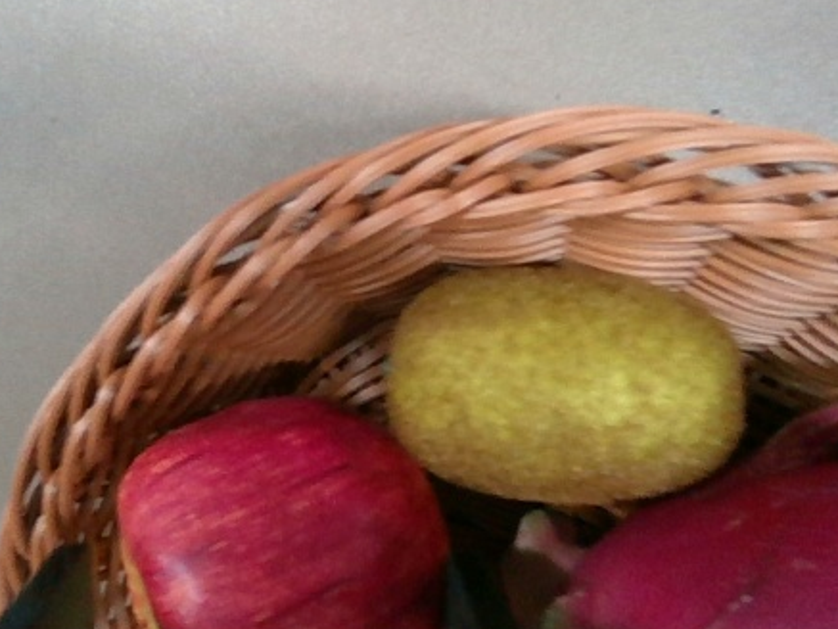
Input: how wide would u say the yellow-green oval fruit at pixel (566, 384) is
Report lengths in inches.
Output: 1.8 inches.
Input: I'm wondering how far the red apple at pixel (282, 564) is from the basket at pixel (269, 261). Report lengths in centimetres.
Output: 5.3 centimetres.
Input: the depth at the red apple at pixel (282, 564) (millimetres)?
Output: 129 millimetres.
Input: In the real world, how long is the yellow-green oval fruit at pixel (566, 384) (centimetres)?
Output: 6.4 centimetres.
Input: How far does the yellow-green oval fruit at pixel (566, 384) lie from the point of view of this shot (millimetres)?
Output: 128 millimetres.
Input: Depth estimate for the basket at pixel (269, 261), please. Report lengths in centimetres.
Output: 13.3 centimetres.
